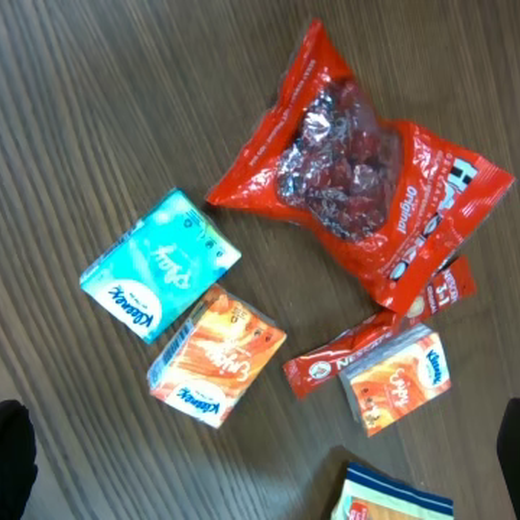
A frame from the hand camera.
Q1. gap between jaw tips and the red candy bag at (341, 172), in centimeters?
A1. About 19.2 centimeters.

Q2. Is the packet at (218, 351) inside 50 centimeters of the manipulator's finger tips? True or false?
A2. True.

